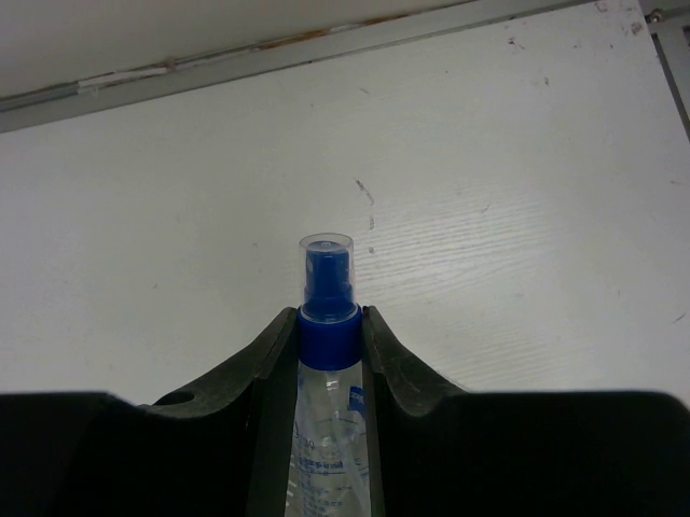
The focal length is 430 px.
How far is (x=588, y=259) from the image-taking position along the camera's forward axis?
12.75 inches

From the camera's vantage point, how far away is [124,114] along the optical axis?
36.6cm

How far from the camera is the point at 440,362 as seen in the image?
31.7cm

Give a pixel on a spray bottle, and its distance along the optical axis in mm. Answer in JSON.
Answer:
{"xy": [326, 264], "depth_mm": 131}

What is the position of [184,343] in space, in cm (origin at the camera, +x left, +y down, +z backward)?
(12.6, 6.3, -33.0)

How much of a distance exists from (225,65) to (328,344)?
330 mm

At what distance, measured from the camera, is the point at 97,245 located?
13.66 inches

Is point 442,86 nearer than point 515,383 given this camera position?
No

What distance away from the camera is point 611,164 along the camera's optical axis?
0.335 metres

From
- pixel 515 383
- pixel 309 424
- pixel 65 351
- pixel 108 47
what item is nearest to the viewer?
pixel 309 424

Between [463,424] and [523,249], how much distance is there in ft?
1.053

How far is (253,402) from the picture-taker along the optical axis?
7.4 cm

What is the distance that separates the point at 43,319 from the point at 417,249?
0.304 metres

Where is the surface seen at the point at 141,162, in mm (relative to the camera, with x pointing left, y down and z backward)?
(173, -84, -357)

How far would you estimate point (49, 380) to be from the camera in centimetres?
33.0

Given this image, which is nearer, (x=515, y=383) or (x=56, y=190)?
(x=515, y=383)

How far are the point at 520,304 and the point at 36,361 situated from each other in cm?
38.0

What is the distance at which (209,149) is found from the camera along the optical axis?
0.356 m
